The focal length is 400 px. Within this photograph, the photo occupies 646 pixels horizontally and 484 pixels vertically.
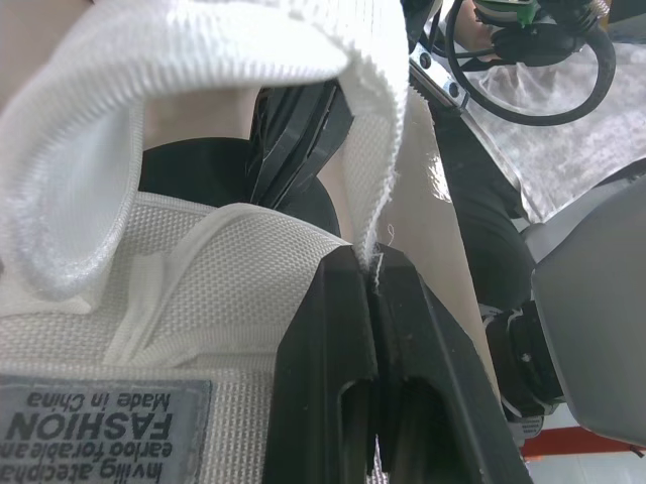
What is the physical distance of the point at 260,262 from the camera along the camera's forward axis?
0.327 ft

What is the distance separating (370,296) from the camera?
0.229 ft

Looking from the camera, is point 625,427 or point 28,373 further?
point 625,427

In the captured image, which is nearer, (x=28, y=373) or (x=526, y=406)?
(x=28, y=373)

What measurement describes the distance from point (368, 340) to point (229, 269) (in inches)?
1.90

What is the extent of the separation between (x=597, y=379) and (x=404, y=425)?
0.276 m

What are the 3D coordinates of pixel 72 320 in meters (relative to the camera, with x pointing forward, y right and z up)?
(0.078, -0.050, -0.016)

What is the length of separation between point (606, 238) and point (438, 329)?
0.963 ft

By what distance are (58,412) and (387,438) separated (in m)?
0.058

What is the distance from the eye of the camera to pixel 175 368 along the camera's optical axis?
0.264 ft

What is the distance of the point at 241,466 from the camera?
2.68 inches

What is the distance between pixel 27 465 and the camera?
0.064 metres

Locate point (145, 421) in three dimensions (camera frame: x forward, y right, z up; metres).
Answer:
(0.070, -0.032, -0.032)

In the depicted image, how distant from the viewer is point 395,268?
75mm

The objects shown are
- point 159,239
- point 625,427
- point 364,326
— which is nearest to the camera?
point 364,326

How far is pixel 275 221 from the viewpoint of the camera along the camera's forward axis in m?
0.110

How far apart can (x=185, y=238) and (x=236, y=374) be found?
0.124 feet

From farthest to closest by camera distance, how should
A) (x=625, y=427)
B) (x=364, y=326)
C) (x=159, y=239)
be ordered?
(x=625, y=427) > (x=159, y=239) > (x=364, y=326)

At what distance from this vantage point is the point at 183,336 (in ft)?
0.281

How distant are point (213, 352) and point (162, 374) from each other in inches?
0.43

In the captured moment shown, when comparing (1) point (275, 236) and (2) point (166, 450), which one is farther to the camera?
(1) point (275, 236)

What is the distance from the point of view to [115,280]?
3.37 inches

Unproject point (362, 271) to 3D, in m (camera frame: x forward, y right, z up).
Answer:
(0.073, 0.007, -0.005)
